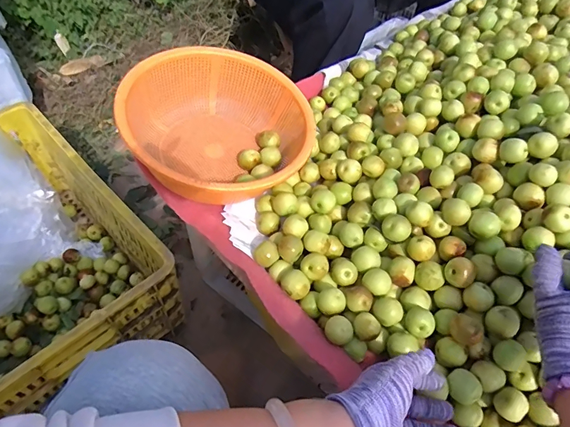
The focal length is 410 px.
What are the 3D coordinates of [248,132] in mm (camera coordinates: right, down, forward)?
(-63, -140, 700)

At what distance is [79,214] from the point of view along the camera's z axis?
3.294ft

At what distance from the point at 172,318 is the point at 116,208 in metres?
0.231

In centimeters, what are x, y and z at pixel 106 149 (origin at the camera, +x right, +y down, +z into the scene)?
(-51.8, -18.8, 118.0)

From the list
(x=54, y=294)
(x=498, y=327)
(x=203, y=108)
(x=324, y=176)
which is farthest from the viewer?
(x=54, y=294)

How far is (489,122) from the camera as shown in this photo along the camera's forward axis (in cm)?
57.2

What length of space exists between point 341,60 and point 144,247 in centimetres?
53.0

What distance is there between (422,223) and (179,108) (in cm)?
41.3

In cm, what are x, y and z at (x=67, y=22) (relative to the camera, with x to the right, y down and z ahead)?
(-86.7, -76.3, 161.6)

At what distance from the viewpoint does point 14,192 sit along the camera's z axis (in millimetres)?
883

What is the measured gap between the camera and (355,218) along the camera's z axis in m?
0.546

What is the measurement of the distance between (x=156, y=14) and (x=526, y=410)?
72.91 inches

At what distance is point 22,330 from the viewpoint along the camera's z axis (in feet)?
2.549

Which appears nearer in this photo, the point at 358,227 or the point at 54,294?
the point at 358,227

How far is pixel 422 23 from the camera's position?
0.913 meters

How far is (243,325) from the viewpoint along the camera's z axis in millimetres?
864

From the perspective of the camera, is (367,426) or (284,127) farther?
(284,127)

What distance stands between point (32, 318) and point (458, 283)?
0.772m

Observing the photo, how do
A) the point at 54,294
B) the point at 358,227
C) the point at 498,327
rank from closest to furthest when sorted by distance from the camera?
the point at 498,327 → the point at 358,227 → the point at 54,294

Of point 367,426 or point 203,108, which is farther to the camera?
point 203,108

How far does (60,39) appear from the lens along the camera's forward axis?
1.580 m

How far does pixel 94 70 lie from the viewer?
1.462 metres

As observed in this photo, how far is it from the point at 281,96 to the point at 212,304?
490 millimetres
